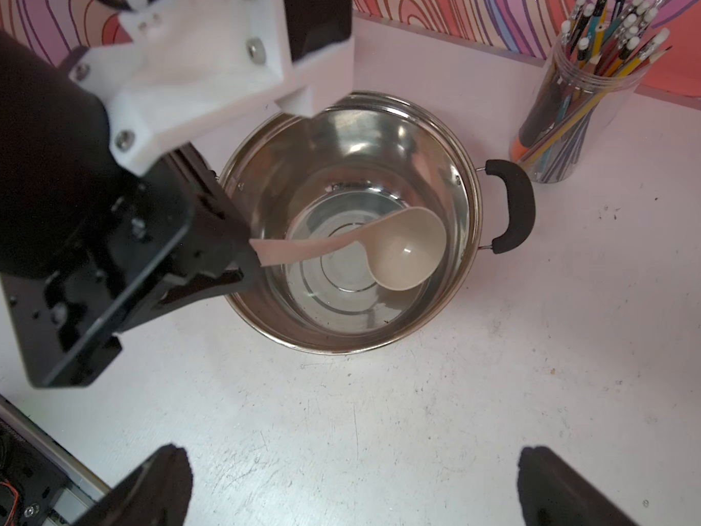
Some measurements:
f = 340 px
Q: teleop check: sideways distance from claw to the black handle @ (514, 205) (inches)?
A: right 5.3in
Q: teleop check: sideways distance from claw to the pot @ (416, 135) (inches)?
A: right 2.2in
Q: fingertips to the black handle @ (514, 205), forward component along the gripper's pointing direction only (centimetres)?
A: approx. 23.6cm
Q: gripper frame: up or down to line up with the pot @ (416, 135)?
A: up
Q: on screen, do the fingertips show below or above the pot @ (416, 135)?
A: below
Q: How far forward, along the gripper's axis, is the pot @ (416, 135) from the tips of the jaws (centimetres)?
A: approx. 32.6cm
